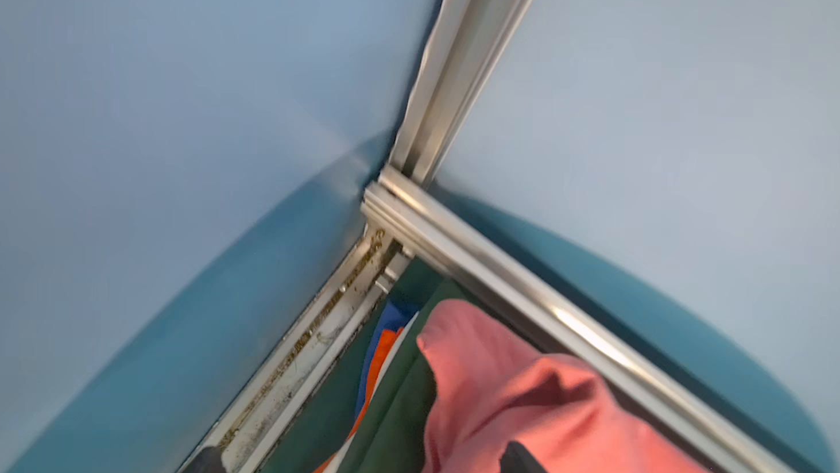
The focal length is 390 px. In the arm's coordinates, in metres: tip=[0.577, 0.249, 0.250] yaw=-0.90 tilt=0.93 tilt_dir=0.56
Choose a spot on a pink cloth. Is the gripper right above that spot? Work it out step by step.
Pink cloth: at (511, 392)
Going straight down, the gripper lands at: (317, 427)
Offset right in the image ≈ 0.087 m
Offset up in the image ≈ 0.015 m
Image right, in the arm's axes = (cos(yaw), sin(yaw)) = (cos(-0.90), sin(-0.90)) = (0.622, -0.783)
Image up, in the arm's axes = (-sin(yaw), cos(yaw)) = (0.783, 0.622)
Move = offset right × image right + offset up × image up = 0.087 × (0.622, -0.783) + 0.015 × (0.783, 0.622) = (0.066, -0.059) m
Goal = tip + move = (0.577, 0.249) + (0.066, -0.059) = (0.643, 0.190) m
Distance to move = √(0.066² + (-0.059)²) = 0.089 m
Lined up (within 0.02 m)? 0.089 ≥ 0.02, so no
